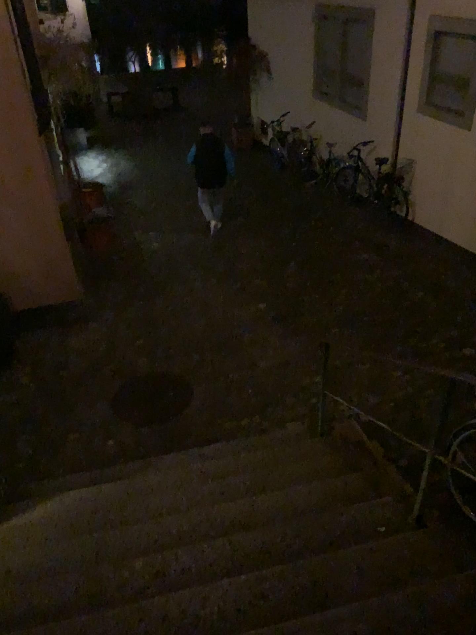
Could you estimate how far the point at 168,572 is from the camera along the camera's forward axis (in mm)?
2314

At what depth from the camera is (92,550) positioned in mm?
2633

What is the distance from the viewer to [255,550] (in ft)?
7.90

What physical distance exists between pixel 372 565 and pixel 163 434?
233 centimetres

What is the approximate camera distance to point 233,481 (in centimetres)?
322

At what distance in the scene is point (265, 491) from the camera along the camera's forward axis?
9.91ft

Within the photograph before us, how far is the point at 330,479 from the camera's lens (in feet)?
10.0

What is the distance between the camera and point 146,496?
3.20m

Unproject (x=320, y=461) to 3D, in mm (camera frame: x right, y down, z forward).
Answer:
(530, 963, 3355)

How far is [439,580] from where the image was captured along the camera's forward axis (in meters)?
2.00

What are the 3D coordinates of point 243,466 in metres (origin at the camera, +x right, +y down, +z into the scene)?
(0.04, 1.03, 3.46)

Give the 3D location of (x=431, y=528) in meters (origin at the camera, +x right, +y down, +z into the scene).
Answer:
(0.89, 1.00, 2.41)

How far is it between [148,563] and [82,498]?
107 centimetres

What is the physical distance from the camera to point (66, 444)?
13.6ft

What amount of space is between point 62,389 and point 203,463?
179cm
